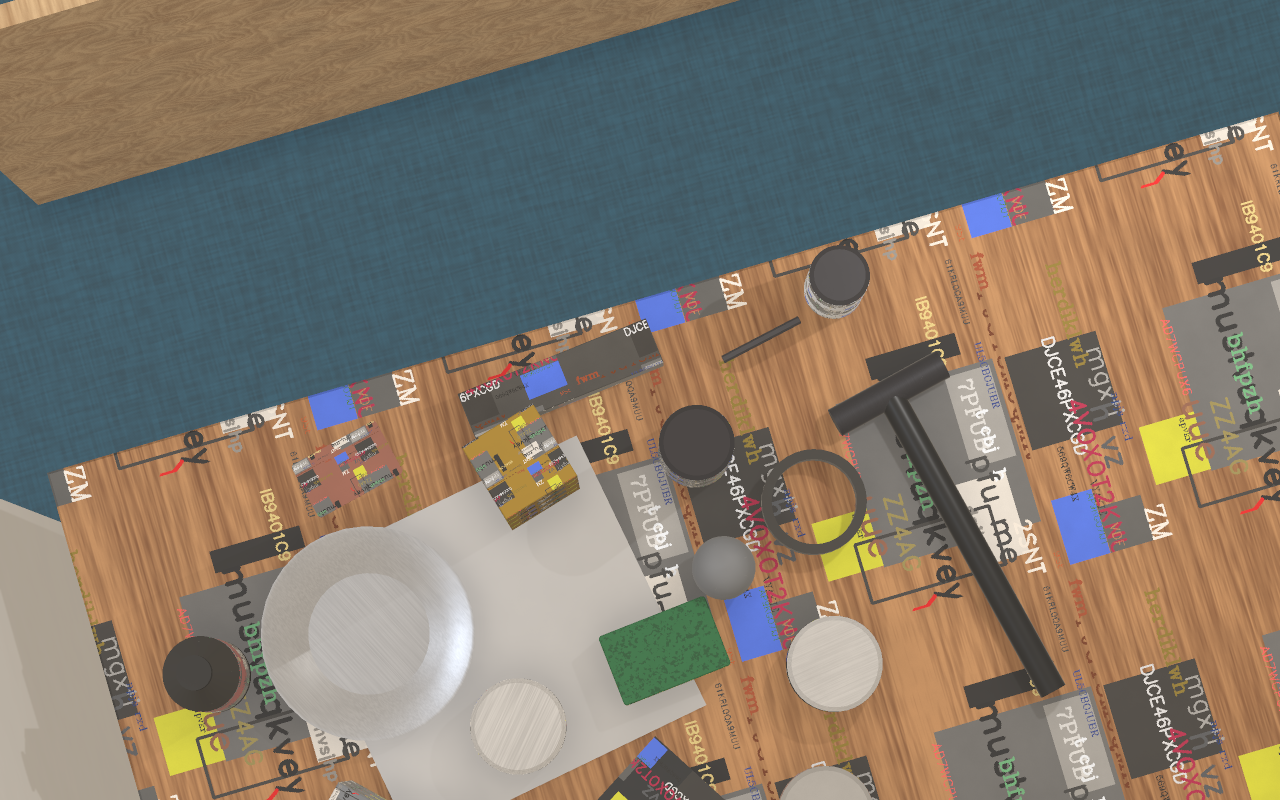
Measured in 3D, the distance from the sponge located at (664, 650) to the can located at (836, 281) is 0.37 m.
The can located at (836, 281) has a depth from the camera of 4.02 m.
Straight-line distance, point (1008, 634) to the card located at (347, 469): 0.61 m.
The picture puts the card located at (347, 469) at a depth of 4.14 m.
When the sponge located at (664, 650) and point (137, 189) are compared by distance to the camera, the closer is the sponge located at (664, 650).
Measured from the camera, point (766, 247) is 4.92 m away.
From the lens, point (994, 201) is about 4.16 m away.
